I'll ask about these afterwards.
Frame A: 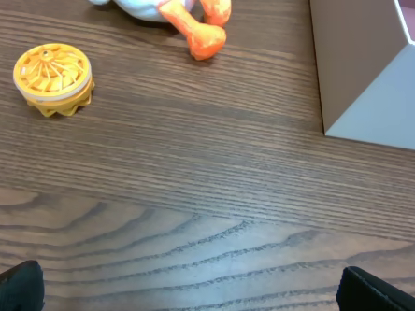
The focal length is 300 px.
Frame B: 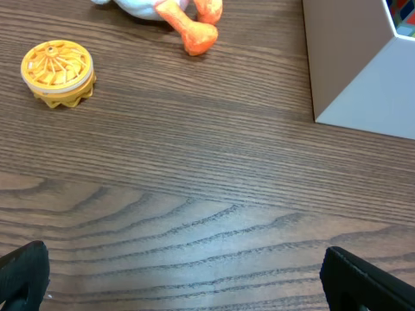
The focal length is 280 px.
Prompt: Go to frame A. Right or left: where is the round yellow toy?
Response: Left.

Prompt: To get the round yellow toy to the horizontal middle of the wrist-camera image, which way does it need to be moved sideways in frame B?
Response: Right.

